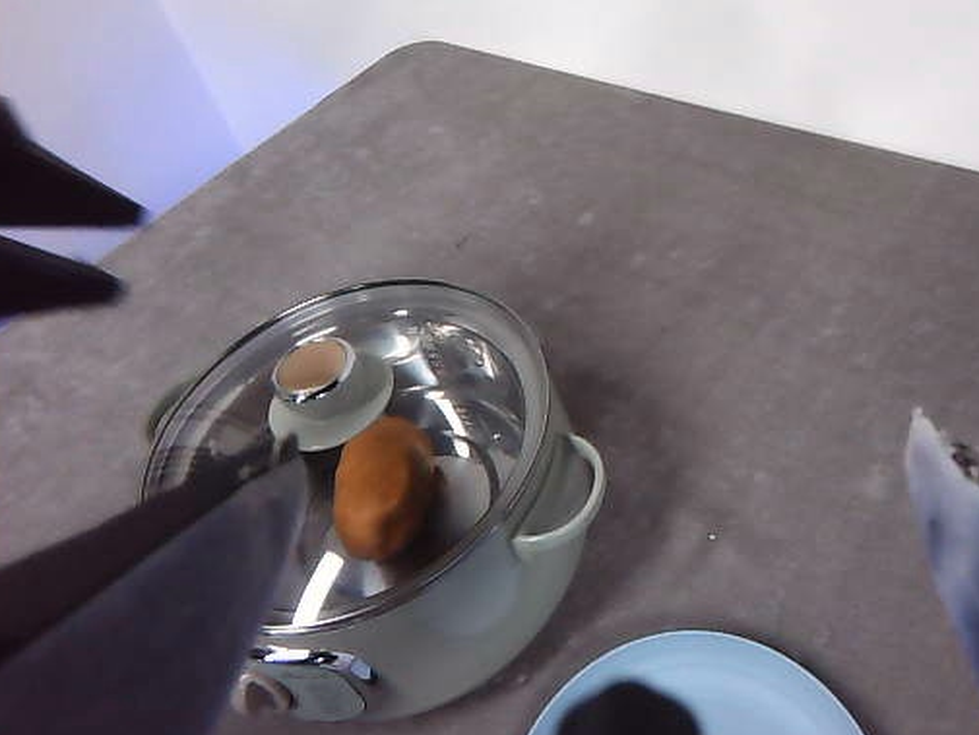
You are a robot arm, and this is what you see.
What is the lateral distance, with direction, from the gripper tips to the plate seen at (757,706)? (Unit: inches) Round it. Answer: 3in to the right
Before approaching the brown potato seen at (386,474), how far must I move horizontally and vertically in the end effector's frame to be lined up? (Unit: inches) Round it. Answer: 5in to the left, 8in down
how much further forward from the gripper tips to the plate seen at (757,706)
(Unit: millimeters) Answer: Approximately 256mm
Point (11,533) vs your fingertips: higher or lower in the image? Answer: Lower
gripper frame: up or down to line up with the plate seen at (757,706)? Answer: Down
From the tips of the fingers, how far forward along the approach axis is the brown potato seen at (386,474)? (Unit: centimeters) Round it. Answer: Approximately 32cm
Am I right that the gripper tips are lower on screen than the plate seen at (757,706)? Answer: No
